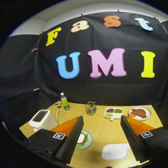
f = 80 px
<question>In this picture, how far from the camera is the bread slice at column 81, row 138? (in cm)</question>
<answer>33.3 cm</answer>
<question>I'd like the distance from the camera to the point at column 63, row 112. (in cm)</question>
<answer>71.3 cm</answer>
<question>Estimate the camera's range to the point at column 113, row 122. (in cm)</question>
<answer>46.6 cm</answer>
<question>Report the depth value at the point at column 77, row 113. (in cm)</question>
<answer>67.5 cm</answer>
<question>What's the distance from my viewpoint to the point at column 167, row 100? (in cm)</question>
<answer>43.2 cm</answer>
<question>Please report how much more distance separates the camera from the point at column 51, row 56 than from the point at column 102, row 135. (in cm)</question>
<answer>57.9 cm</answer>
